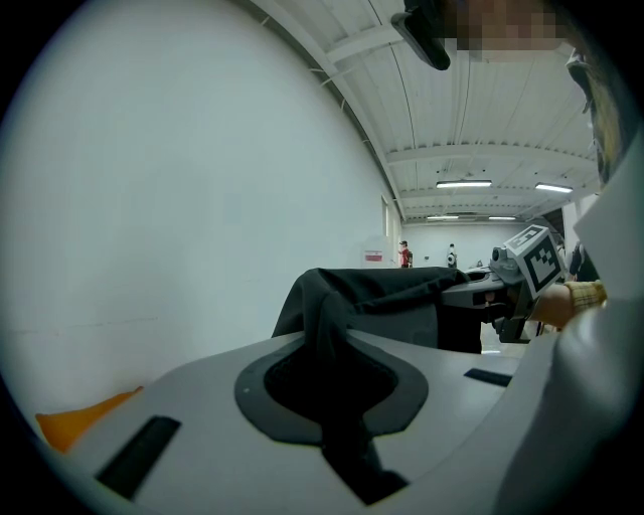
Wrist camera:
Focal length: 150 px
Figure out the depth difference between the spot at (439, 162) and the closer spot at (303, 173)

About 124.7 centimetres

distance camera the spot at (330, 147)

About 100.8 centimetres

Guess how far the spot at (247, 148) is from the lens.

About 48.2 centimetres

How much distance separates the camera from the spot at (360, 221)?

About 155.8 centimetres

